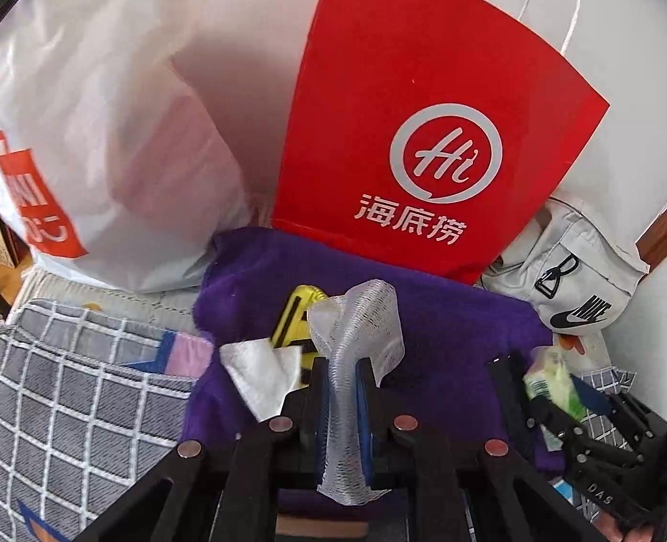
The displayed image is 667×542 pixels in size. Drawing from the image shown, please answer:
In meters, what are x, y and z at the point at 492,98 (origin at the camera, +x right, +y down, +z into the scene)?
(0.104, -0.117, 0.151)

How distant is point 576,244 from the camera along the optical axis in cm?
25.5

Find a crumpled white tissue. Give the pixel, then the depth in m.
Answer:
(263, 376), 0.167 m

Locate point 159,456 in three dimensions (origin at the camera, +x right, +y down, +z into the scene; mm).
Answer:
(-125, 129, 153)

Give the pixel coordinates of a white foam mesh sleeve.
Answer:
[359,323]

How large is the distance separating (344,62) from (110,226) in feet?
0.55

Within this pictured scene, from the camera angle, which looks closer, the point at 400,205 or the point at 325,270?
the point at 400,205

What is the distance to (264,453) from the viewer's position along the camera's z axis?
6.0cm

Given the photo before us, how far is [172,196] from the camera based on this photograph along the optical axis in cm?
16.0

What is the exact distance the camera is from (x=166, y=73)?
112mm

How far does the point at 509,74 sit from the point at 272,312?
24.8 centimetres

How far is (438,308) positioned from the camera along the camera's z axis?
0.29 m

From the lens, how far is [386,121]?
17.6cm

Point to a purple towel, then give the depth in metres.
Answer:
[451,337], 0.283 metres

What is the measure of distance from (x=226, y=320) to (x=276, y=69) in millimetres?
233

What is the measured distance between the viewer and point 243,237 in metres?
0.24

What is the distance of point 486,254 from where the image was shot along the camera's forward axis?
0.27 m

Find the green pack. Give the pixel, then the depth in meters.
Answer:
[554,381], 0.167 meters

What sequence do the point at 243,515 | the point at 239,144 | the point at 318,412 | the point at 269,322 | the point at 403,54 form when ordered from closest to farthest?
the point at 243,515
the point at 318,412
the point at 403,54
the point at 269,322
the point at 239,144

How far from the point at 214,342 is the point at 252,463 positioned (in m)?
0.12

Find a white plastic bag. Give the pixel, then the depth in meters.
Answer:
[105,150], 0.098 meters

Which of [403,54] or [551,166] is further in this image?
[551,166]
